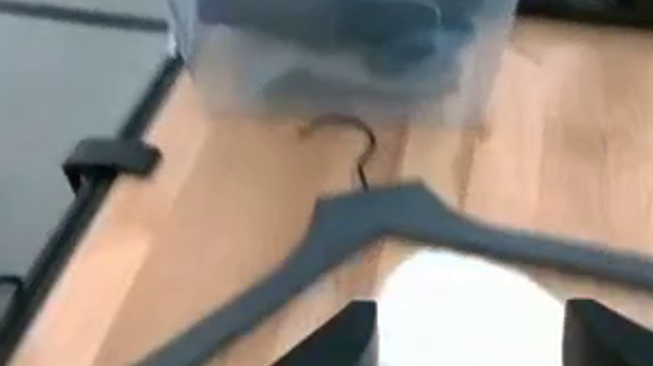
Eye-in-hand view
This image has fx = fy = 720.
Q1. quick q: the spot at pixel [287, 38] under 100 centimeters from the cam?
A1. Yes

